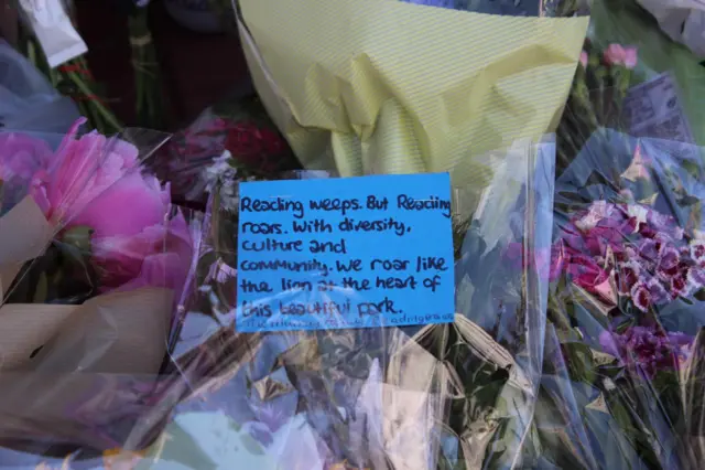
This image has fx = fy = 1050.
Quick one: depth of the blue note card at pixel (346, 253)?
68.2cm.
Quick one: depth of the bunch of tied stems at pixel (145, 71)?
102.9cm.
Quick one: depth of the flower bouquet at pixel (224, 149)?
85.8cm.
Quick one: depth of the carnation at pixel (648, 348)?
68.2cm.
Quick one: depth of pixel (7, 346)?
65.7cm.
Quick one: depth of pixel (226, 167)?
84.0cm.
